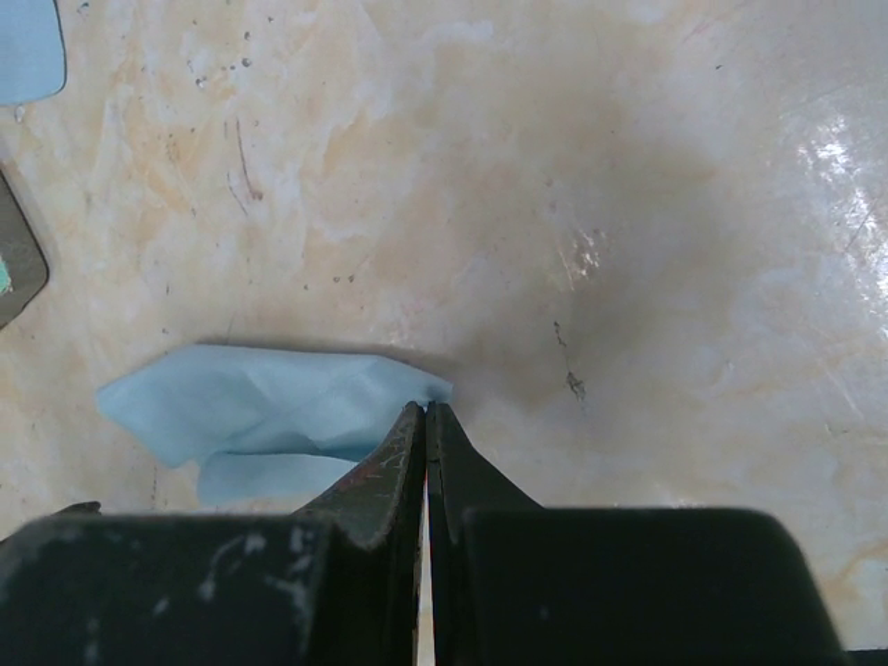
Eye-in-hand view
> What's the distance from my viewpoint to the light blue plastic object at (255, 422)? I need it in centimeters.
Maybe 19.3 cm.
